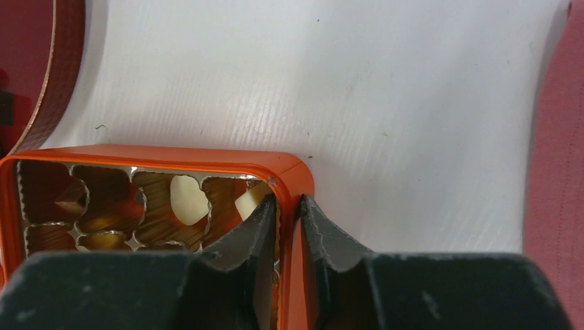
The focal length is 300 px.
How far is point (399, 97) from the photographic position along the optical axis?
0.164m

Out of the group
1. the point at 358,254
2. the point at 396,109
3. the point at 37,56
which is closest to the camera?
the point at 358,254

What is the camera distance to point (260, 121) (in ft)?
0.615

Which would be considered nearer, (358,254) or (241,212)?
(358,254)

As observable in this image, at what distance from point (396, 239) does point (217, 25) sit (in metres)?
0.171

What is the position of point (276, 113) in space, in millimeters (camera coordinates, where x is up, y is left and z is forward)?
(33, 9, 184)

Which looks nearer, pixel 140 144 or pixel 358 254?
pixel 358 254

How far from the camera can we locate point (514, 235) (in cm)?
15.9

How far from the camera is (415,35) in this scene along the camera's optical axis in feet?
0.517

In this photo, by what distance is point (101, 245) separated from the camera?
18.4 centimetres

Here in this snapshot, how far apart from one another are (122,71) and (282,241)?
0.565 ft

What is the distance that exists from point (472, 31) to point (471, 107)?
0.038 m

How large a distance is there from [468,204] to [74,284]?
0.178 metres

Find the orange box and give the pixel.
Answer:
(158,152)

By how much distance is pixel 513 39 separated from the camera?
0.480ft

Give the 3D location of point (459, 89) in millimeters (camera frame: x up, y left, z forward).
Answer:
(40, -89, 156)

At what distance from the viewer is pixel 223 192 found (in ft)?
0.551

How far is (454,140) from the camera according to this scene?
16.0 centimetres
